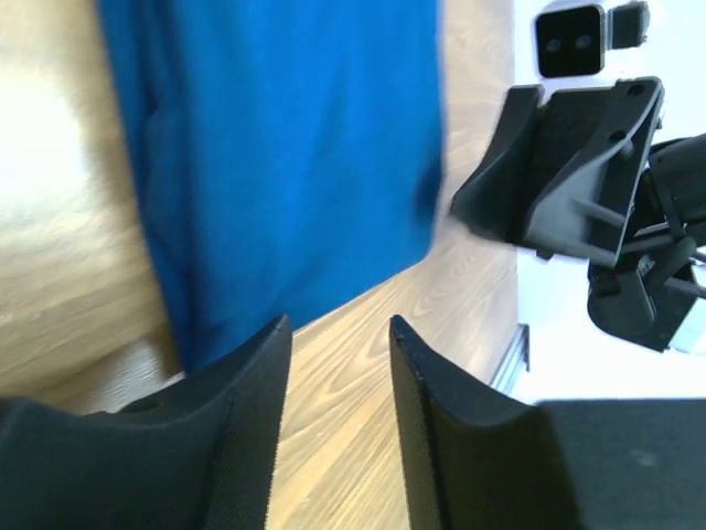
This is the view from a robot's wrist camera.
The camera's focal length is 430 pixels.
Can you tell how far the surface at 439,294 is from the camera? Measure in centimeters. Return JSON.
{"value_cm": 39.2}
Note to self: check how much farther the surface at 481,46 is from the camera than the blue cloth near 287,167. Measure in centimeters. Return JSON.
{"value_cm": 28.5}
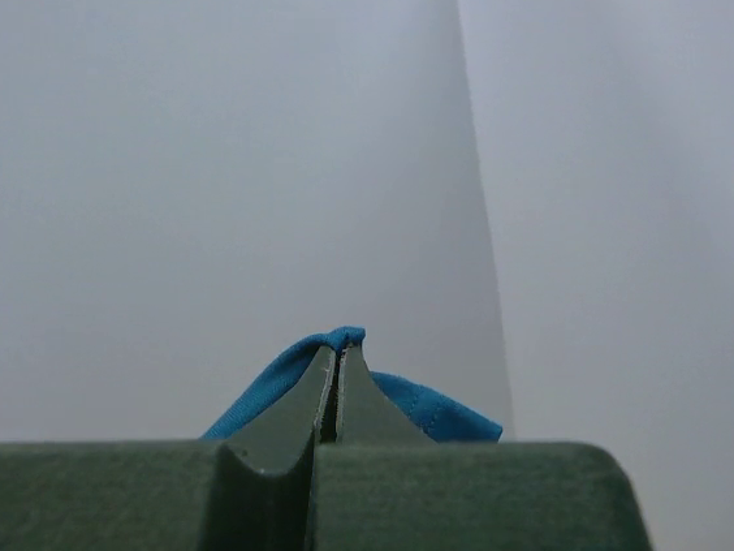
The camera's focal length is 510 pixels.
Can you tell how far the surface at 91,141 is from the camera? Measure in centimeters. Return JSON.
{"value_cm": 63.0}
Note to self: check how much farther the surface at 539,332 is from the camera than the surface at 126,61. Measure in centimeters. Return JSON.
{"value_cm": 10.4}
